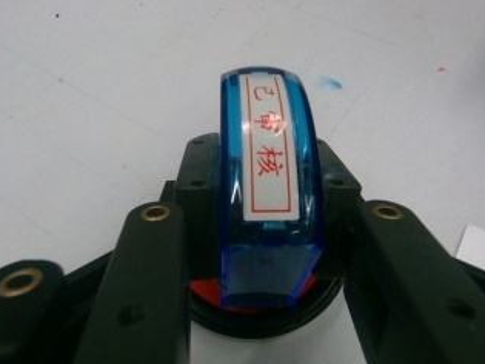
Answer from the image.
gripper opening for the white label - 0.012 m
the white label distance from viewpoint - 0.075 m
